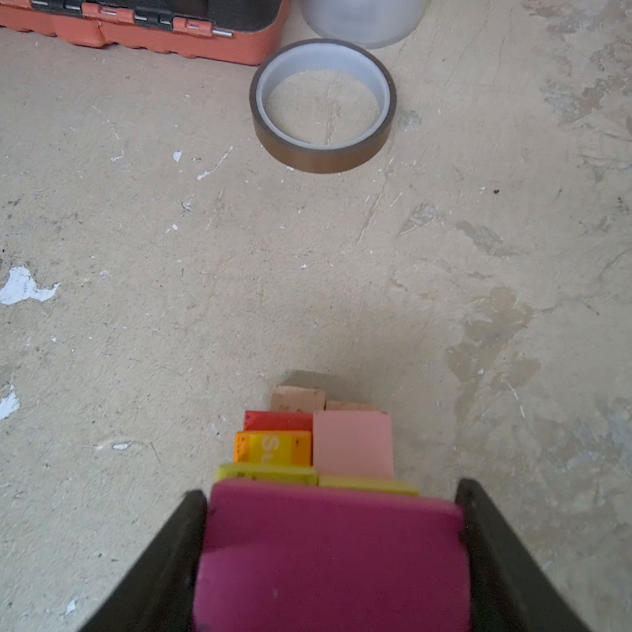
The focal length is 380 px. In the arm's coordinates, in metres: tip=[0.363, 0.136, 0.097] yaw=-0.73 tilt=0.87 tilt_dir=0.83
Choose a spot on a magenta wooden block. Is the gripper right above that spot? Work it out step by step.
Magenta wooden block: pixel (331, 560)
Spot straight below the gripper: (316, 511)
Error right in the image ≈ 0.003 m
Error up in the image ≈ -0.008 m
Image right, in the arm's axes = (cos(yaw), sin(yaw)) = (cos(-0.73), sin(-0.73)) = (0.745, -0.667)
Image up, in the arm's axes = (-sin(yaw), cos(yaw)) = (0.667, 0.745)
Move = error right · image right + error up · image up = 0.003 · (0.745, -0.667) + (-0.008) · (0.667, 0.745) = (-0.003, -0.008) m
Target = tip + move = (0.363, 0.136) + (-0.003, -0.008) = (0.360, 0.128) m
Length of the move = √((-0.003)² + (-0.008)²) = 0.009 m
Lined up (within 0.02 m)? 0.009 < 0.02, so yes
